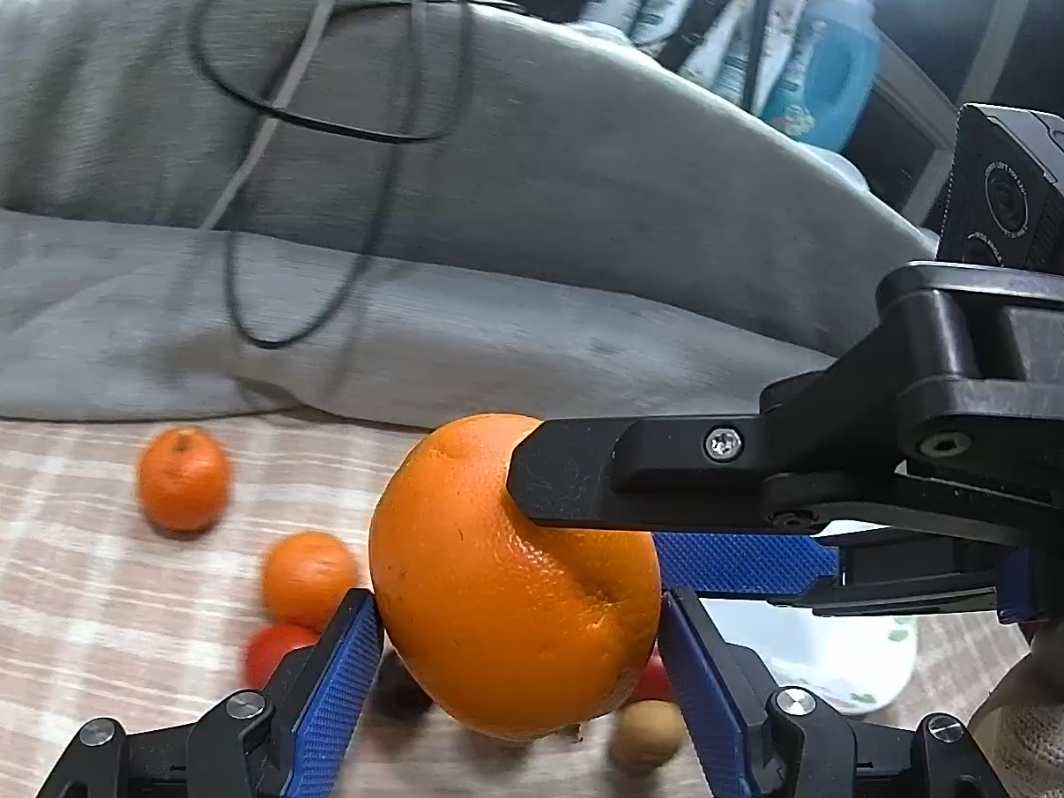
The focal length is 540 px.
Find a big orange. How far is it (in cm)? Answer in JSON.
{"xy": [524, 627], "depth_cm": 9.3}
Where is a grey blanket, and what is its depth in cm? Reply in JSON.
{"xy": [113, 340], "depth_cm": 19.0}
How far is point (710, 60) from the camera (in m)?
0.505
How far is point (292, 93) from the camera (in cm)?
18.1
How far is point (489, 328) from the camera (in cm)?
24.4
